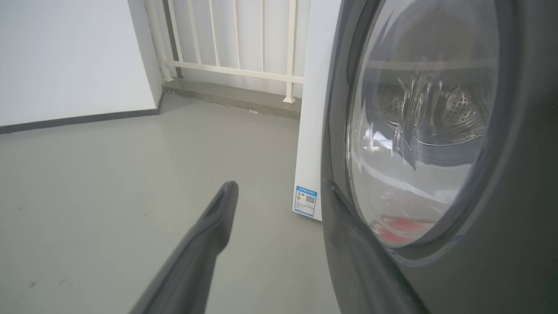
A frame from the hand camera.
Input: If you measured straight from the surface at [132, 185] to the surface at [76, 223] with a ruler, what would you get?
a: 21.9 centimeters
b: 46.3 centimeters
Output: a
Input: Checking: how far is the surface at [117, 220] from my camera right now?
a: 16.7 centimeters
b: 71.0 centimeters
c: 34.4 centimeters
Output: b
Input: The surface at [140, 217] vs the surface at [351, 96]: is the first one nearer the camera?
a: No
b: Yes
Output: a
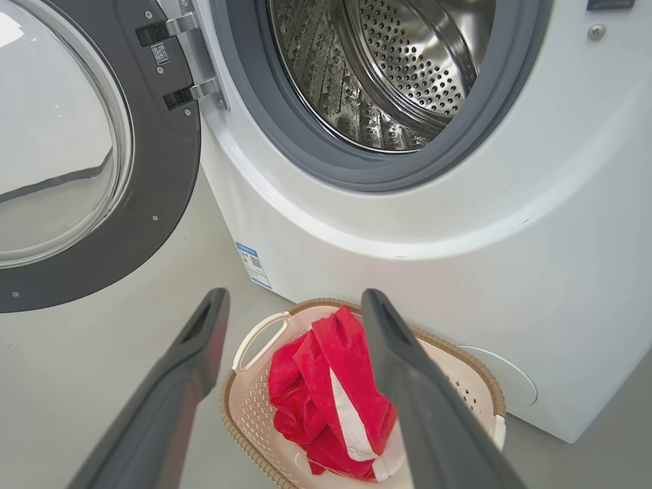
Input: If you measured straight from the surface at [219, 449] to the surface at [583, 193] with a ruler, what would you get?
a: 53.4 centimeters
b: 35.7 centimeters
c: 23.8 centimeters
d: 15.9 centimeters
Output: a
Input: Checking: how far is the surface at [8, 386] from my camera right now?
a: 122.2 centimeters
b: 62.0 centimeters
Output: b
Input: The surface at [130, 314] vs the surface at [365, 390]: is the first one nearer the camera?
a: Yes
b: No
Output: b
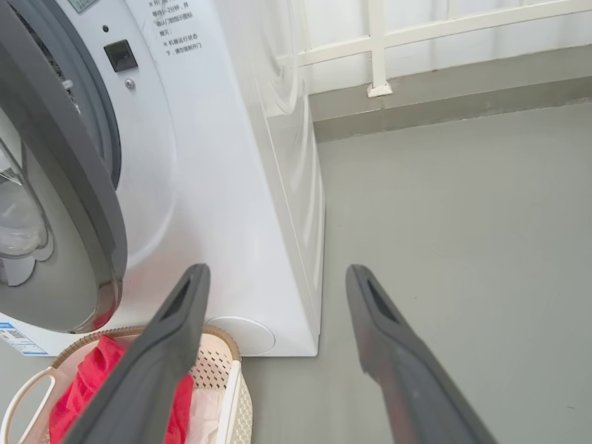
Input: If you measured straight from the surface at [48, 43] to the surface at [220, 176] with a ruler, what would you get?
a: 36.6 centimeters
b: 9.3 centimeters
c: 18.5 centimeters
Output: c
Input: Checking: how far is the surface at [380, 102] from my camera right now?
a: 105.7 centimeters
b: 58.5 centimeters
Output: a
Input: The surface at [181, 256] vs the surface at [343, 5]: is the first one nearer the camera?
a: Yes
b: No
Output: a
